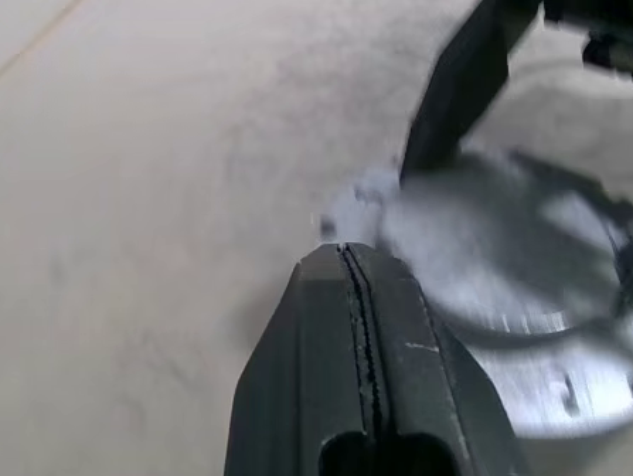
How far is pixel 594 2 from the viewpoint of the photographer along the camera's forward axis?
0.527ft

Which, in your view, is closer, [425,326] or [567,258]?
[425,326]

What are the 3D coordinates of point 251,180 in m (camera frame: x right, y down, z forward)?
(-0.024, -0.021, 0.204)

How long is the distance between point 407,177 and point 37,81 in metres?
0.203

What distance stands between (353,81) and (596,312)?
15.1 centimetres

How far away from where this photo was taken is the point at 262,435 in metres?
0.062

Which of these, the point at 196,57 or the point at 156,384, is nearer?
the point at 156,384

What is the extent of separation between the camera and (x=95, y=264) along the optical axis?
18.1cm

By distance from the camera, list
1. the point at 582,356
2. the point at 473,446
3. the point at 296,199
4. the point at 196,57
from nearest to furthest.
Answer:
the point at 473,446
the point at 582,356
the point at 296,199
the point at 196,57

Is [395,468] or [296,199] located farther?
[296,199]

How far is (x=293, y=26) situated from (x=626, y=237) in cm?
19.9

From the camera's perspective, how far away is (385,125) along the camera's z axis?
0.219 m

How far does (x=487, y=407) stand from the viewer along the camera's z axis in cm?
6.6

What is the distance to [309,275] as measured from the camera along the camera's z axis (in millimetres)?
81

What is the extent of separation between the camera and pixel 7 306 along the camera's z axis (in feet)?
0.561

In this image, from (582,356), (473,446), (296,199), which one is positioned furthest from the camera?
(296,199)

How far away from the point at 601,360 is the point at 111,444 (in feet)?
0.380

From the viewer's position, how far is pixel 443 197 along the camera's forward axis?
0.489 feet

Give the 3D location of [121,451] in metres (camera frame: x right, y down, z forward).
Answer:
(-0.049, 0.053, 0.138)

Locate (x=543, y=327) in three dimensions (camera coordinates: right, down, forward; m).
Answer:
(0.048, 0.019, 0.122)

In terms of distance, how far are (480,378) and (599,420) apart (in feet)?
0.191

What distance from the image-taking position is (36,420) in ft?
0.474

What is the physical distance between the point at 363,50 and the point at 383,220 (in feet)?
0.464
